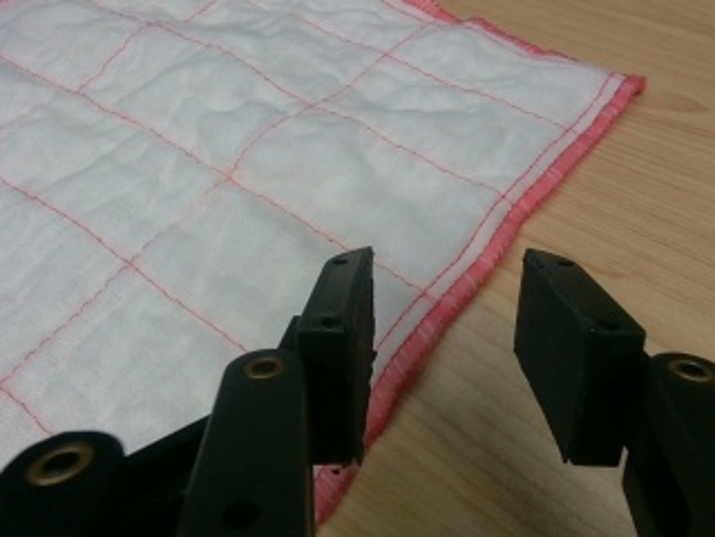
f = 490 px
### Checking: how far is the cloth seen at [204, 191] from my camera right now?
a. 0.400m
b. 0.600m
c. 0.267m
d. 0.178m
d

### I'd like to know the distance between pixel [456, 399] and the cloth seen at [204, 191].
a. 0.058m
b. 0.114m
b

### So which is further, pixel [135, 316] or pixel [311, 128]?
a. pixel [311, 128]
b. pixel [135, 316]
a

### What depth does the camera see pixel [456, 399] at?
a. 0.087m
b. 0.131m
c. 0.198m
b

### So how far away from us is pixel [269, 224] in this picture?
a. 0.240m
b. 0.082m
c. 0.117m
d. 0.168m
d

